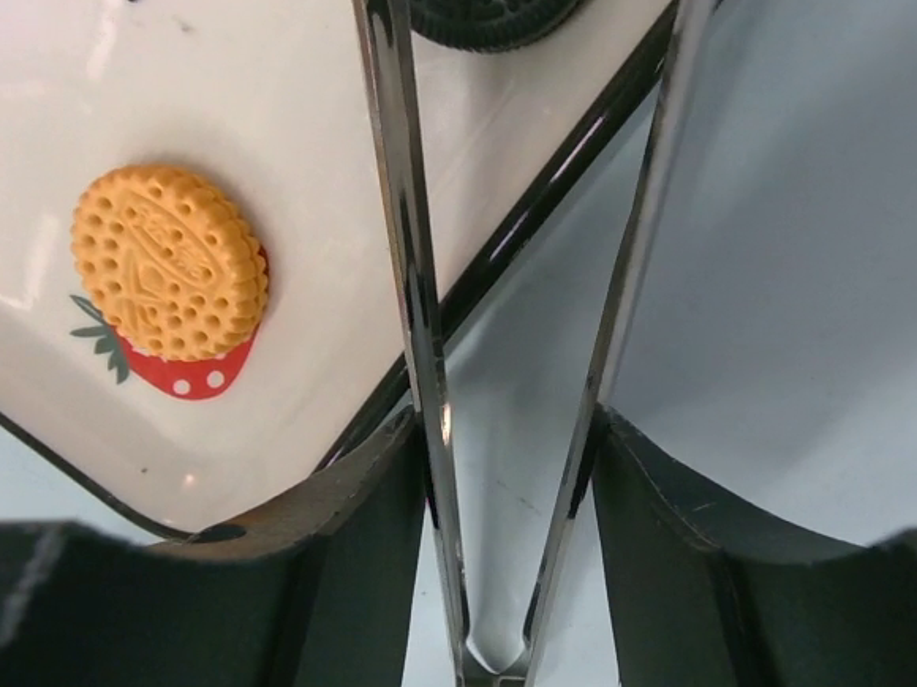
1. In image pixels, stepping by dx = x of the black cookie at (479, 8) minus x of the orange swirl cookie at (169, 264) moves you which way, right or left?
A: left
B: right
B
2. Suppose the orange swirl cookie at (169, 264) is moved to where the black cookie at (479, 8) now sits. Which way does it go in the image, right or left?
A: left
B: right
B
